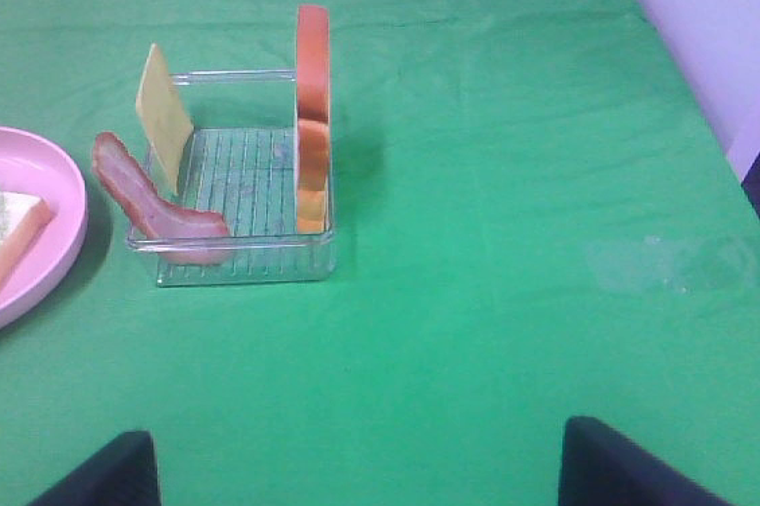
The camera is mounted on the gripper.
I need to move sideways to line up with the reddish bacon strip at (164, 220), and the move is 4.6 inches to the left.
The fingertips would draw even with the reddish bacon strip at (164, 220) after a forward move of 13.3 inches.
